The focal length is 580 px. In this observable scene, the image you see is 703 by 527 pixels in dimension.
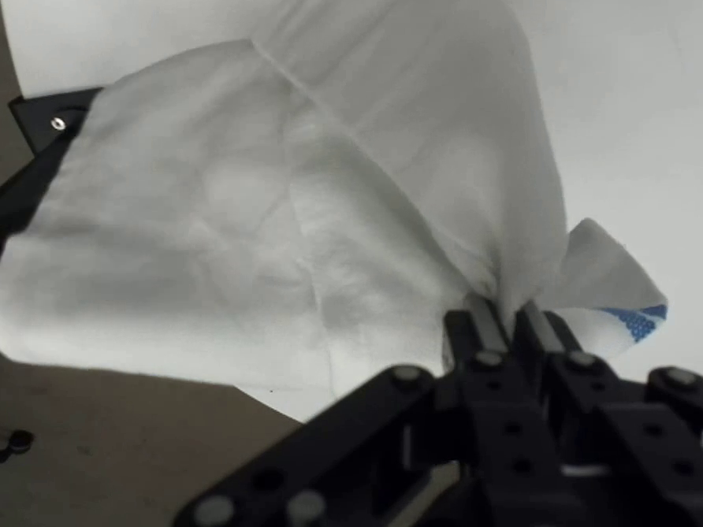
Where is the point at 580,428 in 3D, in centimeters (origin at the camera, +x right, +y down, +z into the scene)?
(4.5, 3.3, 11.0)

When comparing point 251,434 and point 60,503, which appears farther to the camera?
point 60,503

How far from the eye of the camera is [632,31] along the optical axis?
1.357ft

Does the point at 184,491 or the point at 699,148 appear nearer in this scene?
the point at 699,148

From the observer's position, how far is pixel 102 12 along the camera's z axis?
44.9 centimetres

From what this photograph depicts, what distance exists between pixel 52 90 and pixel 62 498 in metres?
2.09

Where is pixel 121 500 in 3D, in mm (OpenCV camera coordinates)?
(-825, 859, 2148)

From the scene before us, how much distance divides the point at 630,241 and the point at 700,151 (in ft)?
0.31

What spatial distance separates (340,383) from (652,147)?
0.41 meters

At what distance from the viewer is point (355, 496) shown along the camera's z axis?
10.0cm

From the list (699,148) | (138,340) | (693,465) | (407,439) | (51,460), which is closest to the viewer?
(693,465)

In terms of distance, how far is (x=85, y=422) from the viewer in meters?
1.92

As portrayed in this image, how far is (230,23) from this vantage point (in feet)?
1.45

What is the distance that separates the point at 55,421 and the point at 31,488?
39.4 cm

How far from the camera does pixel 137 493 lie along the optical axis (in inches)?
83.70

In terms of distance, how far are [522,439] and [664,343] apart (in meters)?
0.58

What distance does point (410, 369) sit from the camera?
0.391 feet

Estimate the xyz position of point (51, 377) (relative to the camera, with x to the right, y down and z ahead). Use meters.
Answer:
(-0.900, 0.346, 1.813)

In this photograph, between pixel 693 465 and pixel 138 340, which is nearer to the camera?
pixel 693 465

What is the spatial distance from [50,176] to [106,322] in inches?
11.27

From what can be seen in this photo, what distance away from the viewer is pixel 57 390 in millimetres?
1838

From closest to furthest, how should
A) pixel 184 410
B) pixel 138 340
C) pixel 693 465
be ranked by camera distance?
pixel 693 465
pixel 138 340
pixel 184 410

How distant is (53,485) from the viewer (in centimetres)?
211.2
